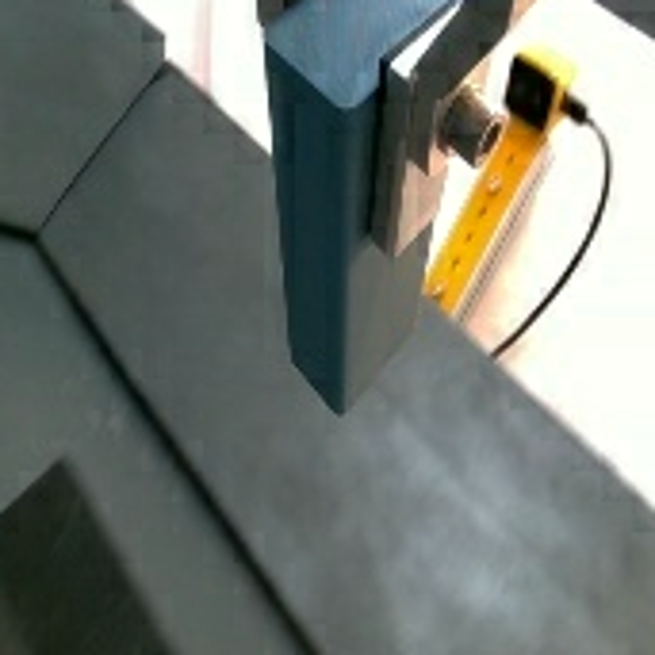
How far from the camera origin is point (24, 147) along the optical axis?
47.6 centimetres

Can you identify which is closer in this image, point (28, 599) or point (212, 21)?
point (28, 599)

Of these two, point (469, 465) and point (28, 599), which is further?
point (469, 465)

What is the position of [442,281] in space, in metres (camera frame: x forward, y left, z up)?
(0.514, -0.098, 0.030)

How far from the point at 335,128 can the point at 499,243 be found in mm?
435

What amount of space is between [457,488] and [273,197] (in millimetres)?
246

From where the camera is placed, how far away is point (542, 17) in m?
0.56

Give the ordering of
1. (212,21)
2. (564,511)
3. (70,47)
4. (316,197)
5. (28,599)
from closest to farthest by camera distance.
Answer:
(316,197), (28,599), (564,511), (70,47), (212,21)

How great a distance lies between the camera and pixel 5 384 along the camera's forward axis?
33.3 centimetres

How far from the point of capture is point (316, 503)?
36.8cm

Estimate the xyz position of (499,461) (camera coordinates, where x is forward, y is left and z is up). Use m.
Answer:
(0.389, -0.110, -0.064)

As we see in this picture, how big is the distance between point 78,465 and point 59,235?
0.21 meters

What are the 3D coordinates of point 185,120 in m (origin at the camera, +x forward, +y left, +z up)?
(0.571, 0.137, 0.150)

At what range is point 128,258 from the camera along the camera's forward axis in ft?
1.54

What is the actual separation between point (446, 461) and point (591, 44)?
0.34 metres

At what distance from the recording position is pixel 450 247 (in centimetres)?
51.7

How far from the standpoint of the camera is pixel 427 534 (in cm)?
36.1

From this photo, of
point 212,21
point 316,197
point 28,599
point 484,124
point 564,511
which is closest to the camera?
point 484,124

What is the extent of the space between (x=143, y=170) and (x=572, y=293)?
1.247ft

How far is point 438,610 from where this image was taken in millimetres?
339

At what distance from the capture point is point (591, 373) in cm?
46.3

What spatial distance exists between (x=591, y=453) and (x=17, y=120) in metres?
0.47
